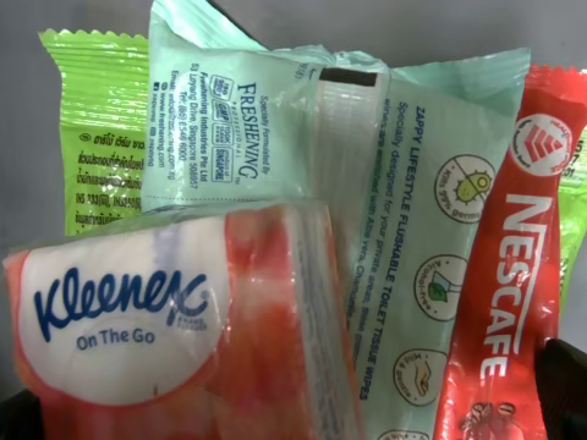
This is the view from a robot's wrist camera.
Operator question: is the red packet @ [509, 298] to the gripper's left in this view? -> no
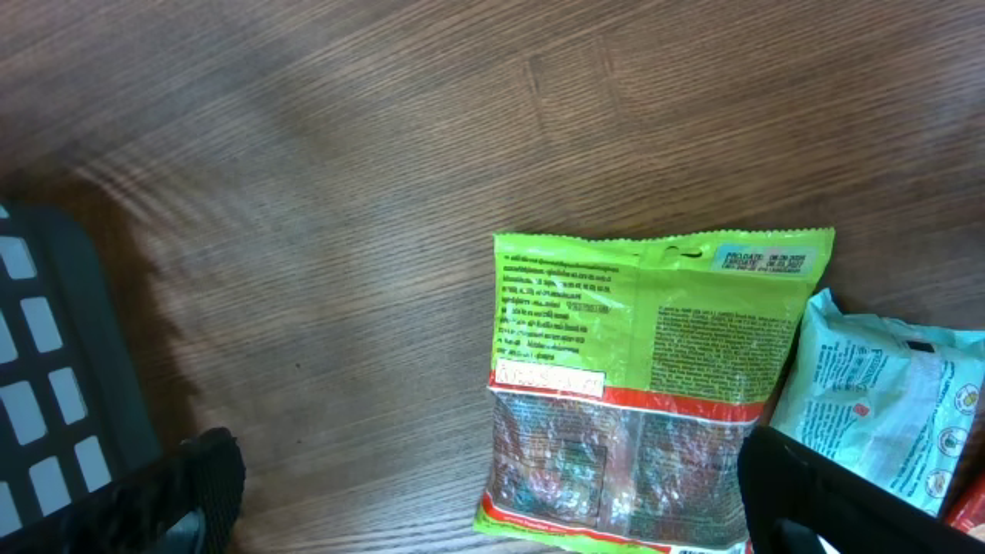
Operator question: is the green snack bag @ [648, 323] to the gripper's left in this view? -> no
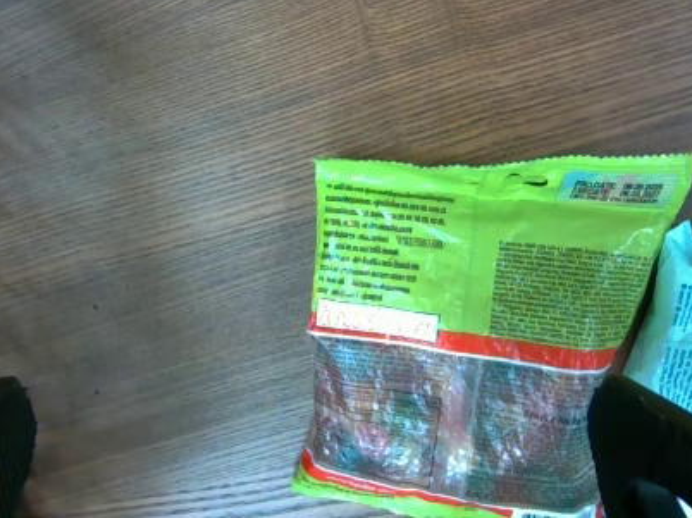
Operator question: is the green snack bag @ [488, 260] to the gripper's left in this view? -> no
